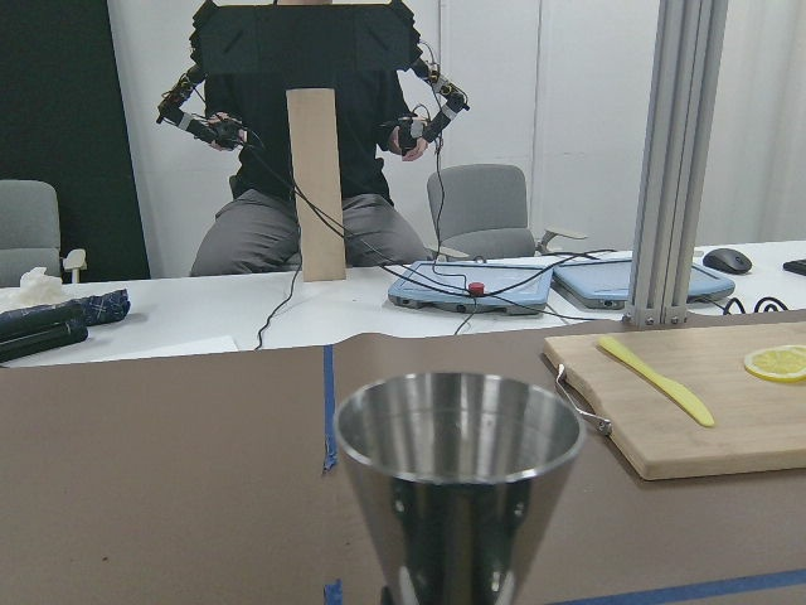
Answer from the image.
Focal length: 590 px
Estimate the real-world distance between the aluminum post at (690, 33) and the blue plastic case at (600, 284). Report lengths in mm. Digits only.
574
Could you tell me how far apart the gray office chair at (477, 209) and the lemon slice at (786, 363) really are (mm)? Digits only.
1713
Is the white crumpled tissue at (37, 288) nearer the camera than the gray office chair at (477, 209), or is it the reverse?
white crumpled tissue
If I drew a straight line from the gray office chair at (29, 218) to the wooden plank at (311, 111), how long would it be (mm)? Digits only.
1503
